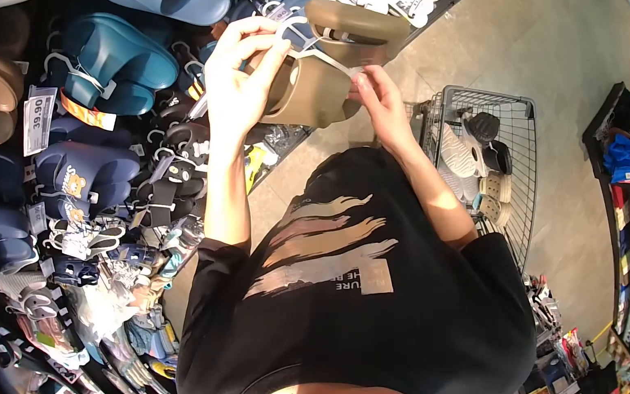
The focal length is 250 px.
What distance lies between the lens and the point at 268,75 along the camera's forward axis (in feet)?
0.74

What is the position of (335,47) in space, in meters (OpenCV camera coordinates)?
(0.023, -0.180, 0.265)

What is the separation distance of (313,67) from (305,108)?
0.179 feet

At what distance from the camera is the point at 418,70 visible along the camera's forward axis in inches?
49.28

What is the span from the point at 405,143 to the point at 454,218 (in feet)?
0.50

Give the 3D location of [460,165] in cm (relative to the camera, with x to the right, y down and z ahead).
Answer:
(52.5, -10.3, 79.3)

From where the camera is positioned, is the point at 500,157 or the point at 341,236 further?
the point at 500,157

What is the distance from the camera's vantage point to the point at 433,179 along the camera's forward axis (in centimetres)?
35.6

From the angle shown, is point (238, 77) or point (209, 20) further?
point (209, 20)

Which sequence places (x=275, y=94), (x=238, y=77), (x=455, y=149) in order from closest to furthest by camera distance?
(x=238, y=77) → (x=275, y=94) → (x=455, y=149)

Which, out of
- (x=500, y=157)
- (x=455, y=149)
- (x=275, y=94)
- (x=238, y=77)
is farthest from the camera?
(x=455, y=149)

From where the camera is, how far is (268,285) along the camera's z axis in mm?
273

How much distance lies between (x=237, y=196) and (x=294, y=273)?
134 millimetres

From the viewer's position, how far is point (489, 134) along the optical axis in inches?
26.93

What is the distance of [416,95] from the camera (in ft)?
4.31

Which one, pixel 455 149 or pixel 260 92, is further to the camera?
pixel 455 149

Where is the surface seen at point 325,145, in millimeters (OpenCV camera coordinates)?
(66, -321, 1547)

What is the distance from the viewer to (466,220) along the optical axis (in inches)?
14.58

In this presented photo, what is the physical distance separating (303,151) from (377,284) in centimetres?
139.2

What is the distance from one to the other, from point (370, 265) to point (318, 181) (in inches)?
8.97

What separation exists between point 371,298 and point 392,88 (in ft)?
0.91

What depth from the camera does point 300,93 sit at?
0.972ft

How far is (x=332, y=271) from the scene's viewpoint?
0.27 m
